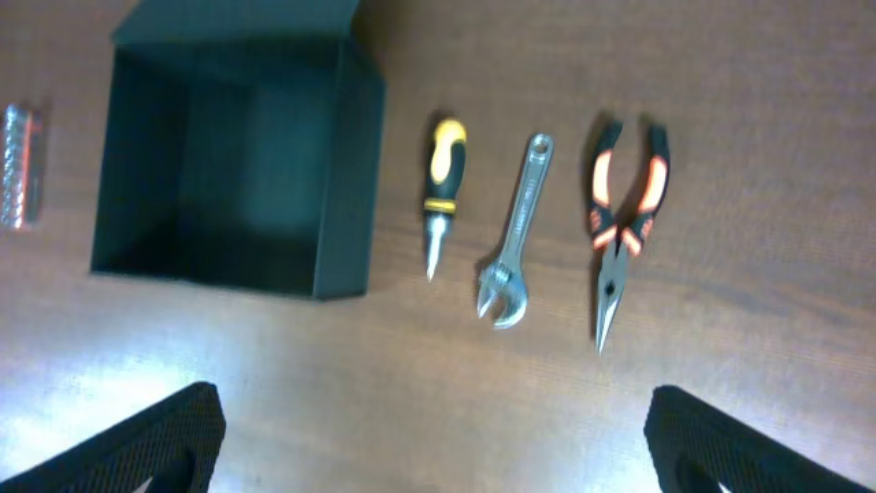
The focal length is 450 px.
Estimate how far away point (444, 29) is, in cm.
37.0
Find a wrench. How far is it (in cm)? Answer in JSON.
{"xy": [503, 285], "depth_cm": 34.2}
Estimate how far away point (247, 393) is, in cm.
39.2
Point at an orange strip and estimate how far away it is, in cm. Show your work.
Location: (654, 189)
Endpoints: (648, 210), (661, 159)
Span in pixels = sqrt((661 - 648)^2 + (210 - 159)^2) = 53 px
Real span ≈ 3.8 cm
Distance = focal length * real span / span in pixels = 450 * 3.8 / 53 = 32.3 cm
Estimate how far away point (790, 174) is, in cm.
30.7
